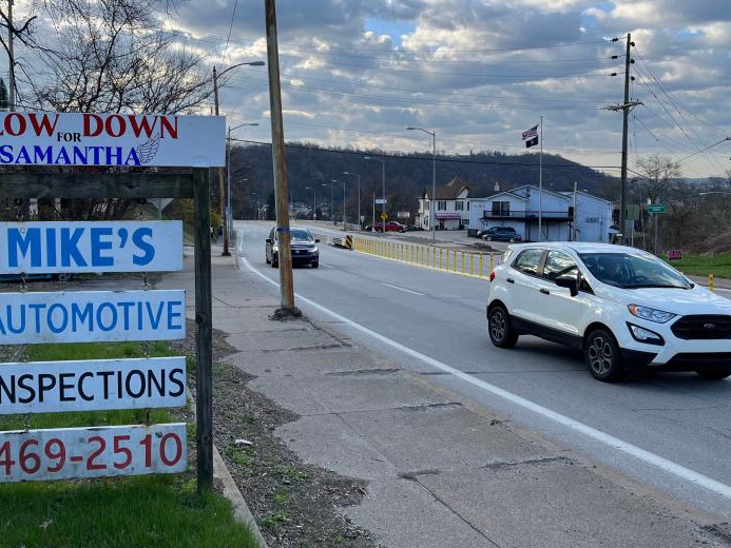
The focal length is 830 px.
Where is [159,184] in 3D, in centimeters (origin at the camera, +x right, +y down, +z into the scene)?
(-130, -56, 518)

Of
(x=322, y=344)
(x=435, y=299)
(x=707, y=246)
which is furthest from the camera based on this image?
(x=707, y=246)

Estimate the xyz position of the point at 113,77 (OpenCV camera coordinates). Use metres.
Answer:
(-8.48, -6.62, 27.38)

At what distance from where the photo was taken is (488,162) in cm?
7000

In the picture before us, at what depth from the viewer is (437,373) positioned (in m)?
11.1

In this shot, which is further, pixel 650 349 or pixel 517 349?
pixel 517 349

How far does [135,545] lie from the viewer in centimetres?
440

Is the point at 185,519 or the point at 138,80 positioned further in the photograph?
the point at 138,80

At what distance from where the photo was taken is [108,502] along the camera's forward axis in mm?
4966

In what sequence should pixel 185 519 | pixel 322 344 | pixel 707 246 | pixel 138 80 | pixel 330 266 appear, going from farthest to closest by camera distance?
pixel 707 246 > pixel 330 266 > pixel 138 80 > pixel 322 344 > pixel 185 519

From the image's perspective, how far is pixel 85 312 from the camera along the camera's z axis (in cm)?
521

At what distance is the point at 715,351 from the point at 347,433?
492 cm

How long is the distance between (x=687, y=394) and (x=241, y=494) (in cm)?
627

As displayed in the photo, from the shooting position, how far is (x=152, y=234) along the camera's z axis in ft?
17.4

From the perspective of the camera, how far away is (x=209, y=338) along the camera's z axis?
17.3ft

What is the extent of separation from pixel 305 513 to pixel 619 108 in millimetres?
39876

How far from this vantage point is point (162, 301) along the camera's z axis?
530 centimetres

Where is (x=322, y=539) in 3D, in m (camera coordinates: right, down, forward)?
(-0.26, 1.60, 5.01)

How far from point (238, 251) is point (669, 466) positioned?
48.8m

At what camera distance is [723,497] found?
6146 mm

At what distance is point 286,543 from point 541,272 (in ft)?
26.4

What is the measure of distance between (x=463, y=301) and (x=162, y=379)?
16032 mm

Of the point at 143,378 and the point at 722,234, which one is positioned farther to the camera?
the point at 722,234
